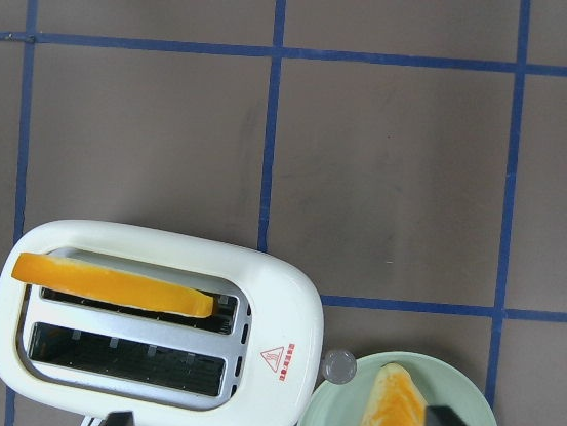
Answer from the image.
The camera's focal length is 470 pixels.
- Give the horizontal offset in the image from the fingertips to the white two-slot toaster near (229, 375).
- left by 21 millimeters
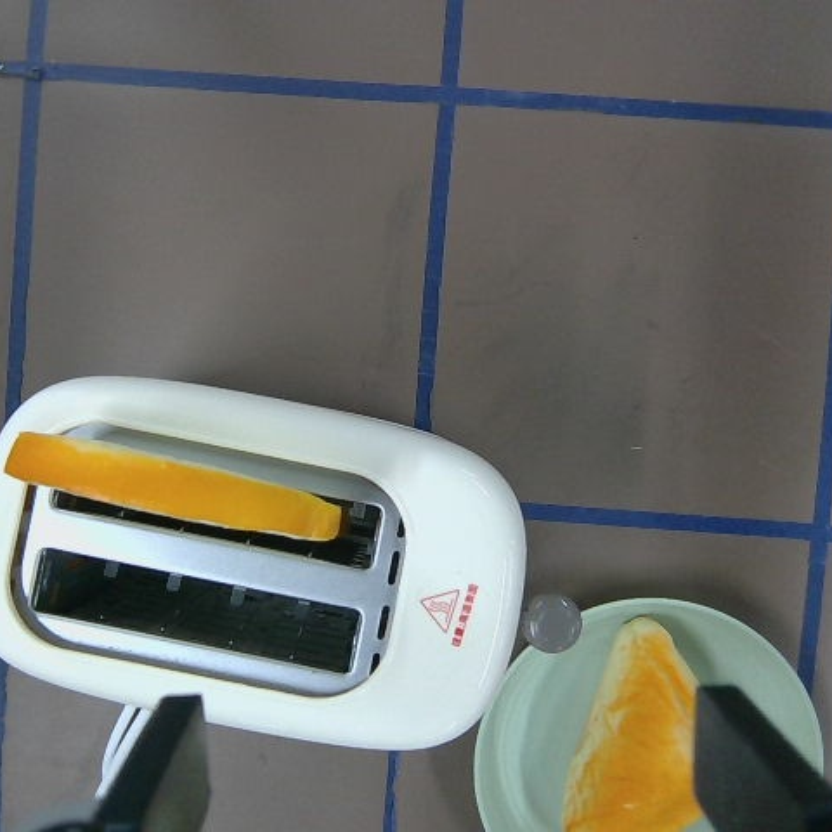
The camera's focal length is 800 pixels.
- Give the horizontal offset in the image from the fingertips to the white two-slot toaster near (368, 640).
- left by 19 millimeters
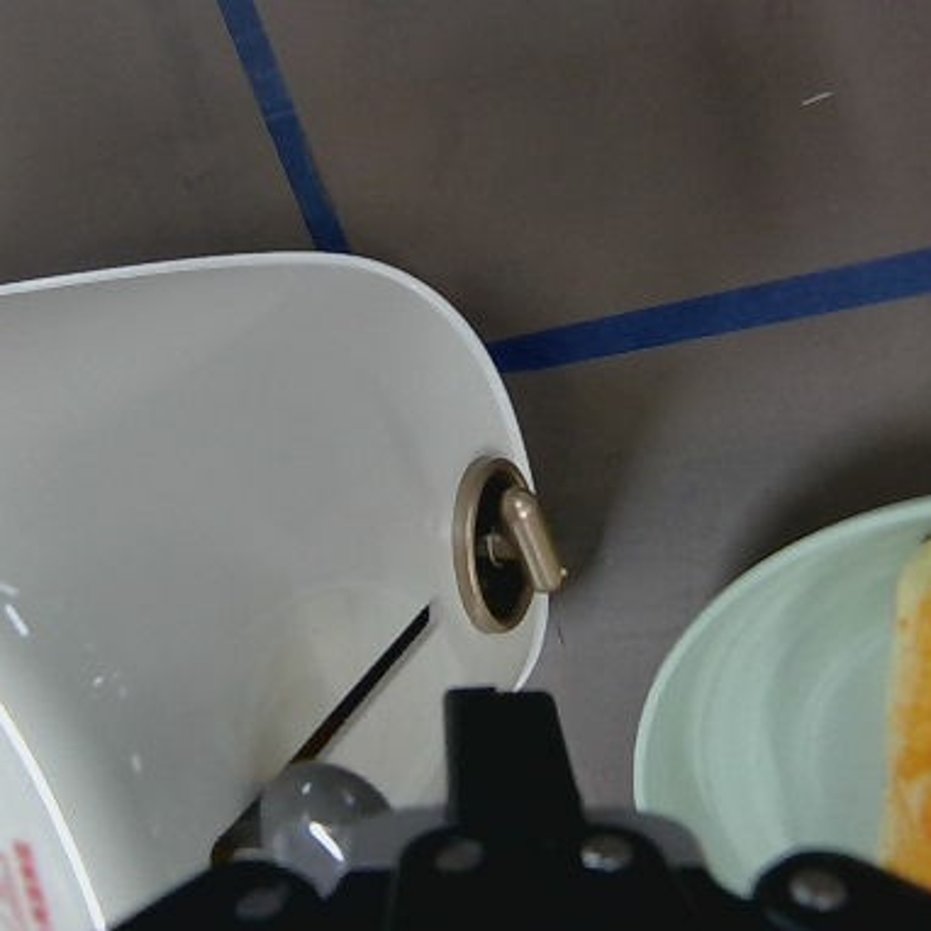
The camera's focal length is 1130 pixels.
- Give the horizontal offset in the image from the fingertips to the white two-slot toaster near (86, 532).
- left by 63 millimeters
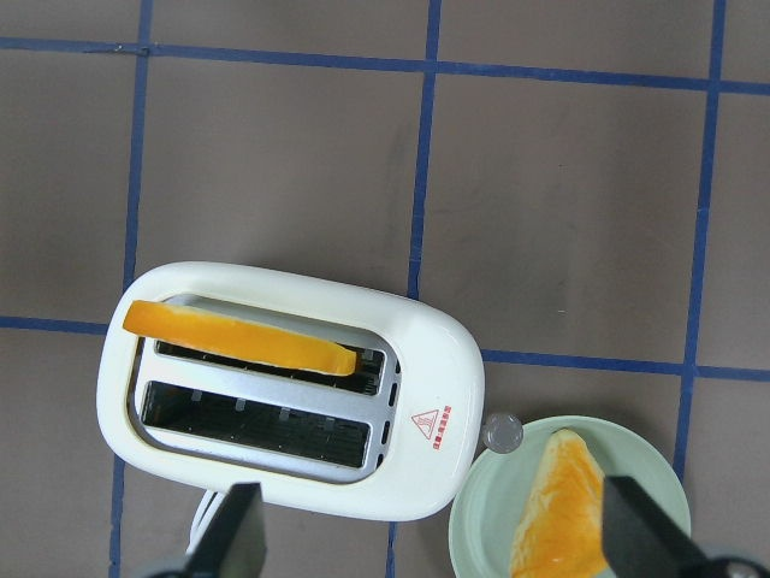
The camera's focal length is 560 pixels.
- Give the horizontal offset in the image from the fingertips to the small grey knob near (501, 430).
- right by 54 millimeters
